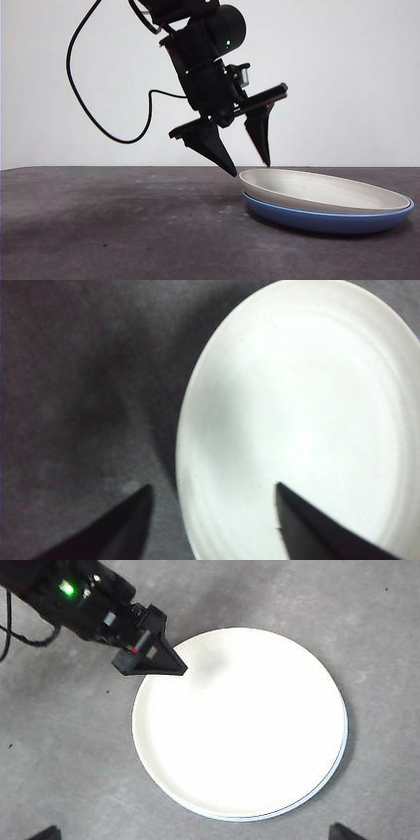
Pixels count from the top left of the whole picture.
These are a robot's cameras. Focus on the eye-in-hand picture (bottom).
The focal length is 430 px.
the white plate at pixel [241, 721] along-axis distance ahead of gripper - 317 millimeters
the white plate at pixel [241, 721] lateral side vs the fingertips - Right
